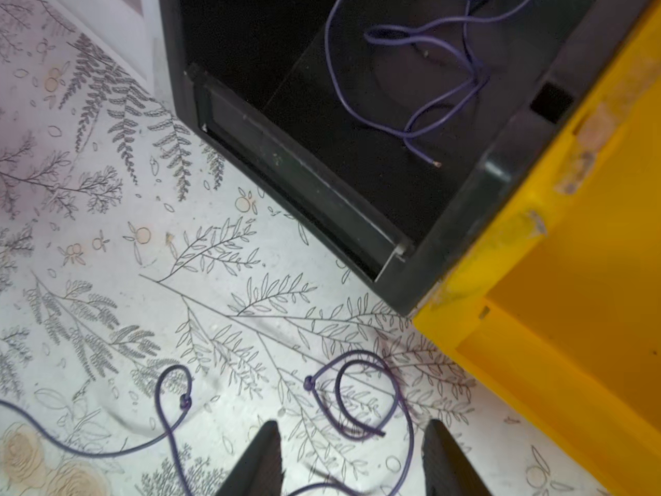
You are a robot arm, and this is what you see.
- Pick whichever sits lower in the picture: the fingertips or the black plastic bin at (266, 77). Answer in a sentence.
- The fingertips are lower in the picture.
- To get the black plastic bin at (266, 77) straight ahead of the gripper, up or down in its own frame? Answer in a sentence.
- For pointing at the black plastic bin at (266, 77), the required vertical shift in the gripper's own frame is up.
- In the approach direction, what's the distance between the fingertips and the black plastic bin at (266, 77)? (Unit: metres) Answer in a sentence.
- The remaining forward travel before the fingers are even with the black plastic bin at (266, 77) is 0.111 metres.
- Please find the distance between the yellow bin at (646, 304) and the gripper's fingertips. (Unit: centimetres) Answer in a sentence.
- The separation between the fingertips and the yellow bin at (646, 304) measures 12.2 centimetres.
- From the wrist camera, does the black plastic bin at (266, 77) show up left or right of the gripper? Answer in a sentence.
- To grasp the black plastic bin at (266, 77), the jaws have to slide left.
